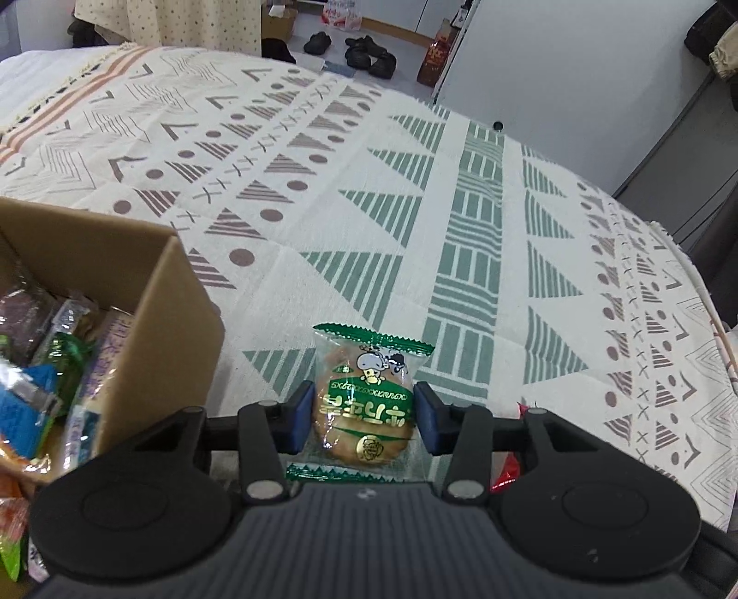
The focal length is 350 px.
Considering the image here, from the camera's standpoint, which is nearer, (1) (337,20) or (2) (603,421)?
(2) (603,421)

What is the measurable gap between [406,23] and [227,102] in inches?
88.34

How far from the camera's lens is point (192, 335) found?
4.73 inches

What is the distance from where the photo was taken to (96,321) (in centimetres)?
14.5

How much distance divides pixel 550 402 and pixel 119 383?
252 mm

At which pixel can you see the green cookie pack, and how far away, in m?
(367, 401), 0.131 m

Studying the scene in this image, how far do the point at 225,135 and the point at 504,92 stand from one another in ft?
4.091

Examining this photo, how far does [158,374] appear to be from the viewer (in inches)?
3.78

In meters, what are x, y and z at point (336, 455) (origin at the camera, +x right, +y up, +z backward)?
(-0.012, -0.058, -0.124)

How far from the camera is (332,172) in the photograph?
0.941ft

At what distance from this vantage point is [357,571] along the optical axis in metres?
0.040

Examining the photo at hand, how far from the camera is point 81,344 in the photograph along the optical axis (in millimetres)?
121

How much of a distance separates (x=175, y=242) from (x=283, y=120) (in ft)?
0.942

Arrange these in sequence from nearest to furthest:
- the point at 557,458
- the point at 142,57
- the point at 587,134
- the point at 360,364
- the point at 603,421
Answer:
the point at 557,458 → the point at 360,364 → the point at 603,421 → the point at 142,57 → the point at 587,134

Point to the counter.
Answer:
(461, 257)

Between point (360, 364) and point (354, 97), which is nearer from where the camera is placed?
point (360, 364)

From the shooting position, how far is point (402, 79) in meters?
1.399

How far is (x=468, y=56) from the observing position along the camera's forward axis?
1.022m

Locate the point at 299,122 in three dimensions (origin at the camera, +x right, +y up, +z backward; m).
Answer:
(-0.071, 0.194, -0.322)
